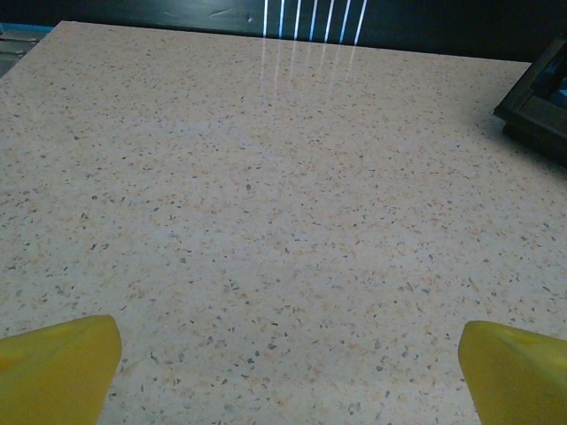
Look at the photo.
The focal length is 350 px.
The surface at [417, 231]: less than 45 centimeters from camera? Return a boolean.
true
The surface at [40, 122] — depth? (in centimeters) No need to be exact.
About 26 centimeters.
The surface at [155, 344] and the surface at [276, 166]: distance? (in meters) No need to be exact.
My estimate is 0.14 meters.
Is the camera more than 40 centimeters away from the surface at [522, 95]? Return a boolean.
false
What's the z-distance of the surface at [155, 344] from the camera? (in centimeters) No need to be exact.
That's 16 centimeters.
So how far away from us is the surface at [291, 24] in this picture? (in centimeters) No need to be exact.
The camera is 40 centimeters from the surface at [291, 24].
